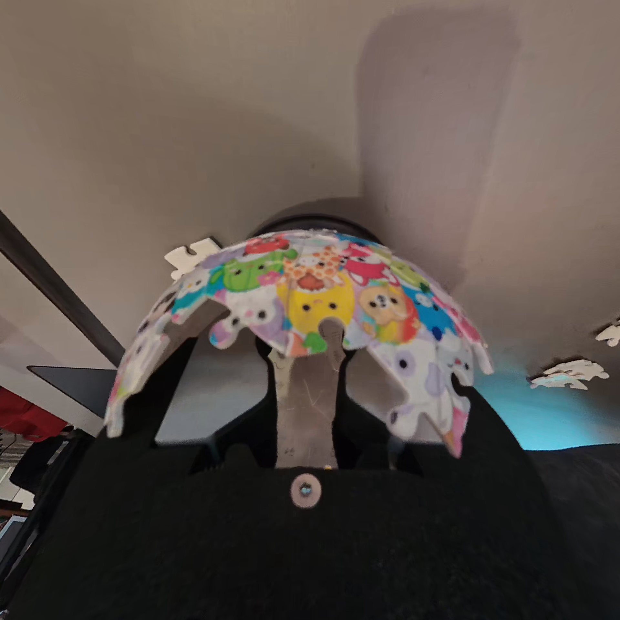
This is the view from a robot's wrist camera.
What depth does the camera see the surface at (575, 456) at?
24.2 cm

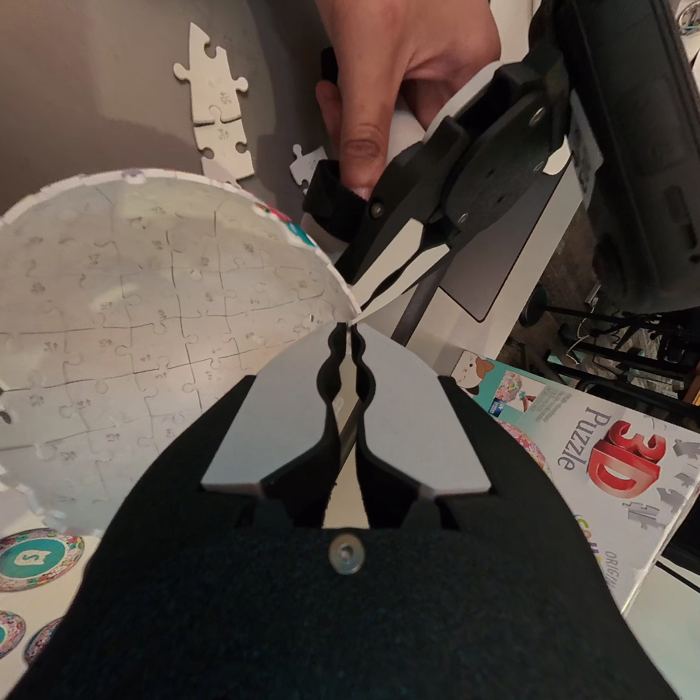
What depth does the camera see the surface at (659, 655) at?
370.1 cm

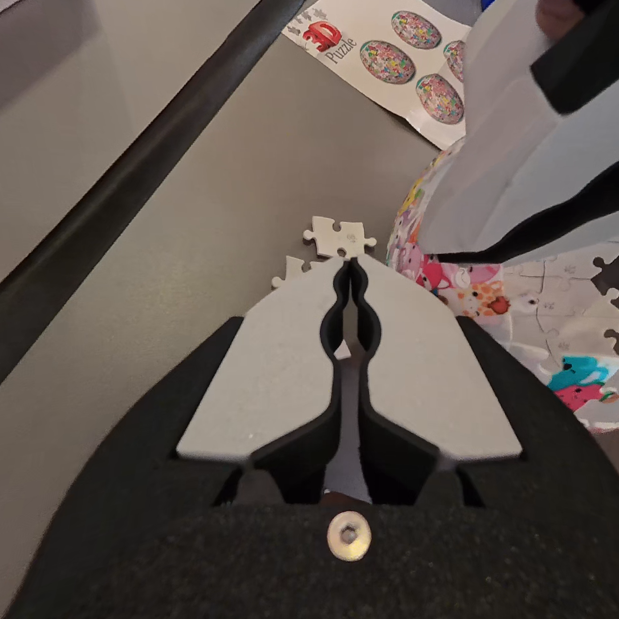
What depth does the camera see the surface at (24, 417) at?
15.1 cm

